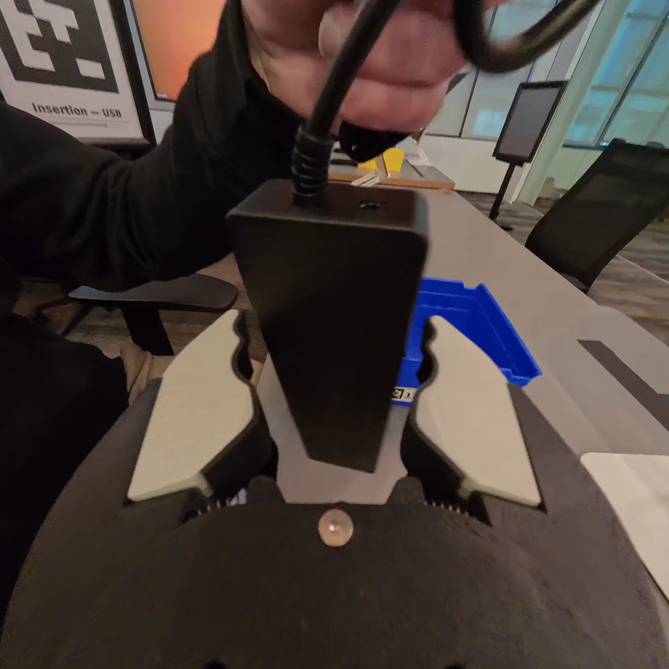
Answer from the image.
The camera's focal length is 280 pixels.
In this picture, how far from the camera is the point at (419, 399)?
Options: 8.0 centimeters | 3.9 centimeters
8.0 centimeters

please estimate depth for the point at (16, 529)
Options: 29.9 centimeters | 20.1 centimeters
20.1 centimeters

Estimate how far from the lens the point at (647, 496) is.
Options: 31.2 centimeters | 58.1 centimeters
31.2 centimeters

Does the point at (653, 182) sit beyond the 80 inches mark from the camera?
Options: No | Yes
No

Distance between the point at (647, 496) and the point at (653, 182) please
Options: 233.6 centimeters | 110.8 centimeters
110.8 centimeters

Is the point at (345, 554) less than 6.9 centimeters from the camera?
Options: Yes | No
Yes

